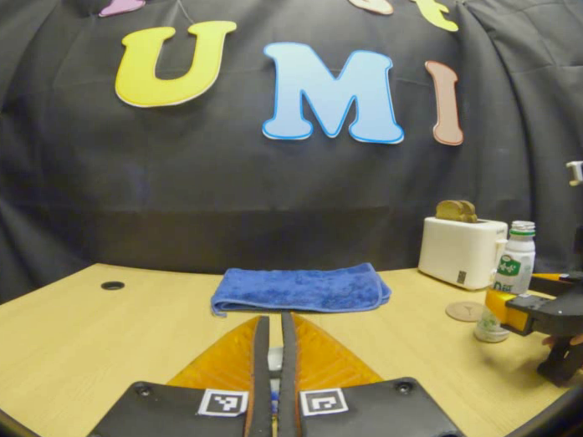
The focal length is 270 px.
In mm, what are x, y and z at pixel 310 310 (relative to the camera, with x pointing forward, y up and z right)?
(499, -206, 40)

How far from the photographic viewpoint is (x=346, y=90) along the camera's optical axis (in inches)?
25.50

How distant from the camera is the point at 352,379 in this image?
0.263 ft

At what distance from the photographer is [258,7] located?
23.32 inches

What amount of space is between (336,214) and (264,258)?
0.227 metres

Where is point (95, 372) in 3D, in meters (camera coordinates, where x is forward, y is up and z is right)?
(0.229, -0.246, -0.254)

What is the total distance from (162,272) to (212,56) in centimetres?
71.0

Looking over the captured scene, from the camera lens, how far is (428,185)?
2.311 feet

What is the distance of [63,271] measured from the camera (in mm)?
636

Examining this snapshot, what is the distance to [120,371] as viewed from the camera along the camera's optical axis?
0.817 feet

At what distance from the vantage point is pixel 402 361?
1.016 feet

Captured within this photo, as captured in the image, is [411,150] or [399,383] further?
[411,150]

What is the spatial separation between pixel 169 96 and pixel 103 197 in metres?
0.371

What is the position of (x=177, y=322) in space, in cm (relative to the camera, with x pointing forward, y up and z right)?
(42.2, -21.9, -20.1)

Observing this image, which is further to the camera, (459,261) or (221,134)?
(221,134)

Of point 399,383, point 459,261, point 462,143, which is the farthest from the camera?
point 462,143

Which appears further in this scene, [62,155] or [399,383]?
[62,155]

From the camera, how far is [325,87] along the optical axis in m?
0.642

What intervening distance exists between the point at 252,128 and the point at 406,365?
0.654m

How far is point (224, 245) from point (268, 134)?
34.0 cm

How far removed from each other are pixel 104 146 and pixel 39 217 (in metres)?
0.388

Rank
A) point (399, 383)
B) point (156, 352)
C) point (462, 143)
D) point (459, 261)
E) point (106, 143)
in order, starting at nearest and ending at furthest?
point (399, 383)
point (156, 352)
point (459, 261)
point (106, 143)
point (462, 143)

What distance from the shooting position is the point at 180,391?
0.210 feet
